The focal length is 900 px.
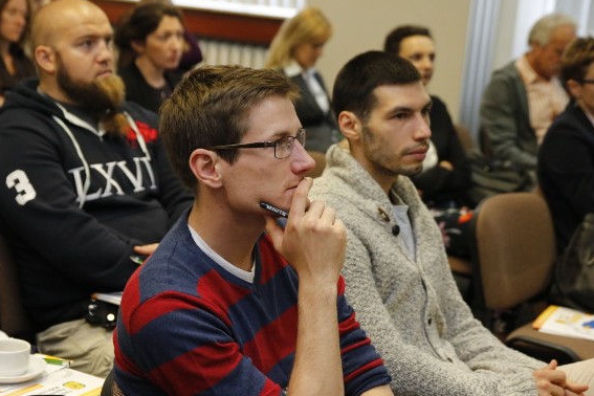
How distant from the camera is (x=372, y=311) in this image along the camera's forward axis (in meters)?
2.01

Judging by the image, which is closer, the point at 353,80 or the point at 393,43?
the point at 353,80

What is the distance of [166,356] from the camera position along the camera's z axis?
1374 mm

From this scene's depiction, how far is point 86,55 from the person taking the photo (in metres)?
2.85

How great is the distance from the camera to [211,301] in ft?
4.82

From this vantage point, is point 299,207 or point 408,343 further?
point 408,343

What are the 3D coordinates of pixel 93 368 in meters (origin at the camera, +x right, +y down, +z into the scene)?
(-0.54, 0.45, 2.36)

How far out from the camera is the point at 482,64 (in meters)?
5.86

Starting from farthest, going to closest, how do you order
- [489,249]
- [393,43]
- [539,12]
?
1. [539,12]
2. [393,43]
3. [489,249]

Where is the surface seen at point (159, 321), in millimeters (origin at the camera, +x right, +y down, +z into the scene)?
(-213, 191, 1378)

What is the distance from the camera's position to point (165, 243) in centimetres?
155

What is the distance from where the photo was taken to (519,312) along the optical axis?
3138 mm

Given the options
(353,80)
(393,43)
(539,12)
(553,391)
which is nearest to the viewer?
(553,391)

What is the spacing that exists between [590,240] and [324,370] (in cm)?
207

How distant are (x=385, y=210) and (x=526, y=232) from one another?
43.0 inches

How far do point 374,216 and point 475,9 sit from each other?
12.3 feet

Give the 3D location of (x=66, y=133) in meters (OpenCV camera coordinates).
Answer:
(-0.69, -0.19, 2.66)

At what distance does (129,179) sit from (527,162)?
9.64ft

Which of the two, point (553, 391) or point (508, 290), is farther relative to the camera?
point (508, 290)

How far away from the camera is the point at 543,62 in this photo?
17.3 feet

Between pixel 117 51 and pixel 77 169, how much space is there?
2055 mm

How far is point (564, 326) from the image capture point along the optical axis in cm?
293

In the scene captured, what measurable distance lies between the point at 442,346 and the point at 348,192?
17.9 inches
